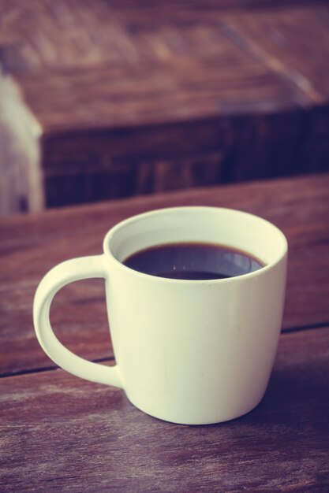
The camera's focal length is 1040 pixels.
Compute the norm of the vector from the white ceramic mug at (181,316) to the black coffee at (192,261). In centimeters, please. approximately 5.9 centimeters
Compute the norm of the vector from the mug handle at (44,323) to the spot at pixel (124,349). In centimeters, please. approximately 4.0 centimeters
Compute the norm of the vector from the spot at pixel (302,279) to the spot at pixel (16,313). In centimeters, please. approximately 17.3 centimeters
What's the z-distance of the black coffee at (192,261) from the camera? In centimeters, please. approximately 51.7 centimeters
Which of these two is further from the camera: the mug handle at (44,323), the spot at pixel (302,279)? the spot at pixel (302,279)
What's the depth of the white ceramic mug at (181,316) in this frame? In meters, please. approximately 0.462 meters
